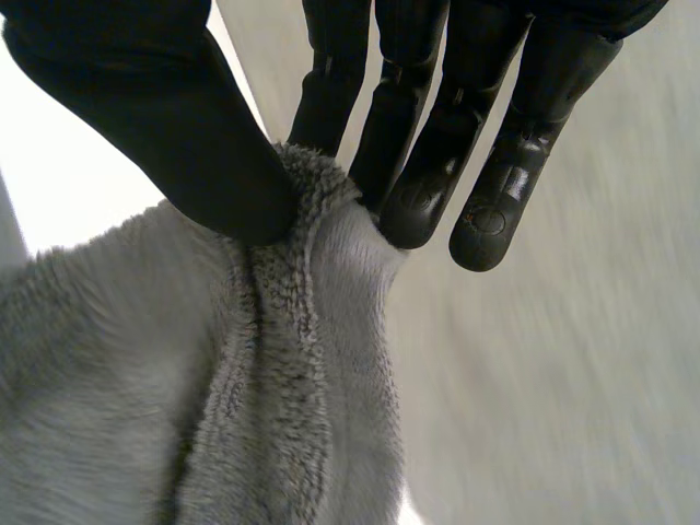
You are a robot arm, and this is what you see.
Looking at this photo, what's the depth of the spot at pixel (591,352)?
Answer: 558 millimeters
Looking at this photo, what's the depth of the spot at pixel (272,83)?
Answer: 705 millimeters
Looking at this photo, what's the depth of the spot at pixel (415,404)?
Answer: 638 millimeters
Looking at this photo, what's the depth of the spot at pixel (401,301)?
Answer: 642 millimeters
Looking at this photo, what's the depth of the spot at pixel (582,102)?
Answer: 553 millimeters
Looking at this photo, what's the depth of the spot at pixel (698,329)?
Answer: 518 millimeters
